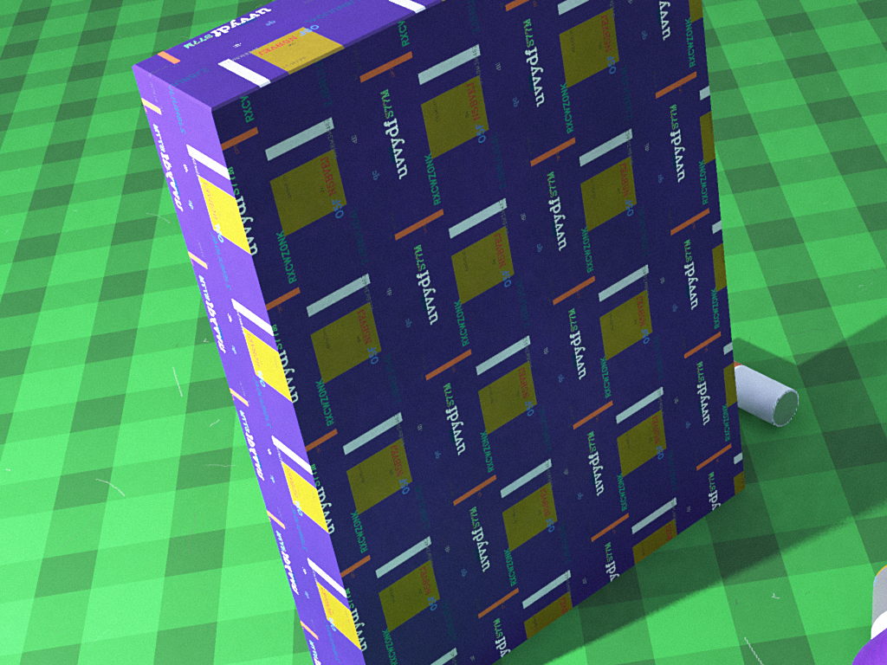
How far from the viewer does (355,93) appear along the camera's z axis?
530 millimetres

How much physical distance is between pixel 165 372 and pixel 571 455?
30.1 cm

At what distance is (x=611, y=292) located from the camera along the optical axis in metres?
0.636

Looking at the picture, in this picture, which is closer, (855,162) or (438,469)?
(438,469)

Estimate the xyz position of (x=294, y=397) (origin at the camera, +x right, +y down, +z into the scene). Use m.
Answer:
(-0.049, 0.021, 0.562)

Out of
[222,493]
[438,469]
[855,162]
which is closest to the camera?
[438,469]

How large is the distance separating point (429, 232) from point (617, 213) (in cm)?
8.6

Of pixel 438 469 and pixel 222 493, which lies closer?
pixel 438 469

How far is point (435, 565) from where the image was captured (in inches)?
25.01

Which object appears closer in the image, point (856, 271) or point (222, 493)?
point (222, 493)

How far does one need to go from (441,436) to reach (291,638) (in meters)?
0.148

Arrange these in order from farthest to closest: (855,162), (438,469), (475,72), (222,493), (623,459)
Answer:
(855,162), (222,493), (623,459), (438,469), (475,72)

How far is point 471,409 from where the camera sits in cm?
61.5

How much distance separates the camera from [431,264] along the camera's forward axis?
576 millimetres

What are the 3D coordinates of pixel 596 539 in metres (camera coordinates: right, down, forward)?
(0.062, 0.084, 0.688)

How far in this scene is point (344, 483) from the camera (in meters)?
0.591

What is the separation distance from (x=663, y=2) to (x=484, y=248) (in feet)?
0.352

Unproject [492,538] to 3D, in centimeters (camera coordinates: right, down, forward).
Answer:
(1.9, 7.9, 64.9)

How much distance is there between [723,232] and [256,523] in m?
0.303

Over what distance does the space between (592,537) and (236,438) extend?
21.8 centimetres

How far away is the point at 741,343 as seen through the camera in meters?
0.823

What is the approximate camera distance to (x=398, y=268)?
0.568 metres

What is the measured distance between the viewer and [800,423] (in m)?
0.767
